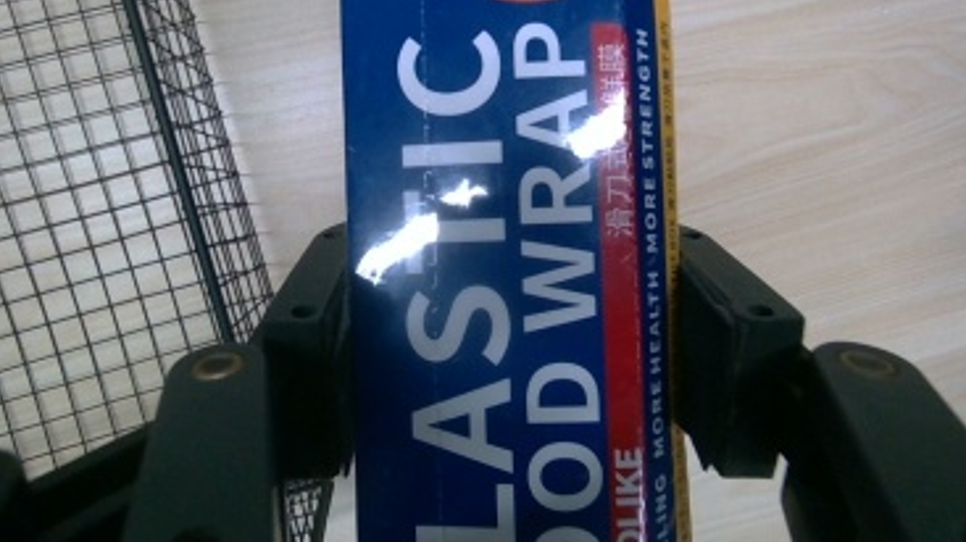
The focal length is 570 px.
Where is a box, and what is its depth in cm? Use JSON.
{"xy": [511, 230], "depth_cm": 7.1}
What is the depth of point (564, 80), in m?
0.072
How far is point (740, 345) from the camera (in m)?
0.067
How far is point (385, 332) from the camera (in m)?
0.072
